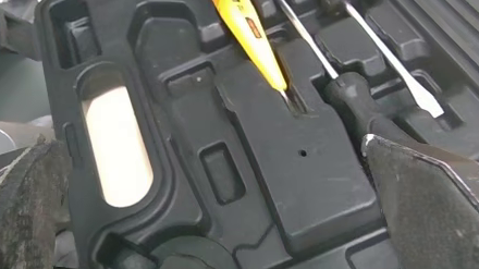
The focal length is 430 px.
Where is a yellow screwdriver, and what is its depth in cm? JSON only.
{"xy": [259, 48], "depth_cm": 21.4}
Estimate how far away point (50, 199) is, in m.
0.09
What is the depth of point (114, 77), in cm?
23.6
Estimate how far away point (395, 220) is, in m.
0.09
